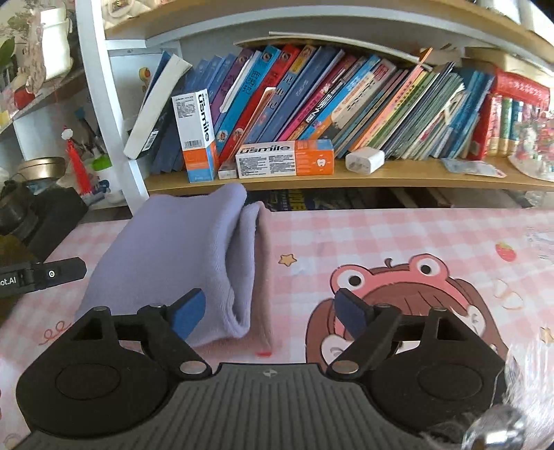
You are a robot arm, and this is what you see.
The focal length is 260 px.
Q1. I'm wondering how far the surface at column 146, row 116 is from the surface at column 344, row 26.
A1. 41.9 centimetres

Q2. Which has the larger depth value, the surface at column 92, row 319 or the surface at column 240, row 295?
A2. The surface at column 240, row 295

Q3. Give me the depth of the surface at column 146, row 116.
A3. 31.2 centimetres

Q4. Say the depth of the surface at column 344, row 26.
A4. 38.5 centimetres

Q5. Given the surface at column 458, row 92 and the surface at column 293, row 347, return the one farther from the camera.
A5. The surface at column 458, row 92

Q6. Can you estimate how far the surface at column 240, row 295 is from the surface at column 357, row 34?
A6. 53.0 centimetres

